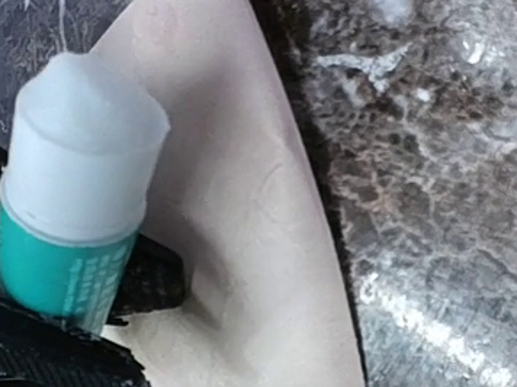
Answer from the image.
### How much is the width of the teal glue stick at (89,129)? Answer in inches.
Roughly 0.8 inches.

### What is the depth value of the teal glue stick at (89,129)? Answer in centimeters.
5.8 centimeters, roughly.

